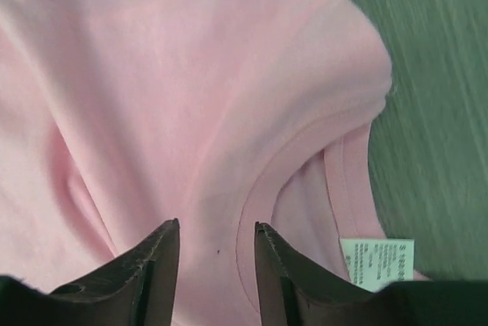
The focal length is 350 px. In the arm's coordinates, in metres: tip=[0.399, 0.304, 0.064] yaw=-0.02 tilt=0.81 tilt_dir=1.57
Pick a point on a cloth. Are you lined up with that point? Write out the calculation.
Cloth: pixel (111, 106)
Where the gripper would land if it went straight down: (217, 219)
Error right in the image ~ -0.059 m
Error up in the image ~ 0.061 m
Image right, in the arm's axes = (cos(yaw), sin(yaw)) = (cos(-0.02), sin(-0.02)) = (1.000, -0.020)
Image up, in the arm's axes = (-sin(yaw), cos(yaw)) = (0.020, 1.000)
Move = error right * image right + error up * image up = -0.059 * (1.000, -0.020) + 0.061 * (0.020, 1.000) = (-0.058, 0.062) m
New position = tip + move = (0.399, 0.304) + (-0.058, 0.062) = (0.341, 0.366) m
Length of the move = sqrt((-0.058)**2 + 0.062**2) = 0.085 m
Lined up (within 0.02 m)? 0.085 >= 0.02, so no
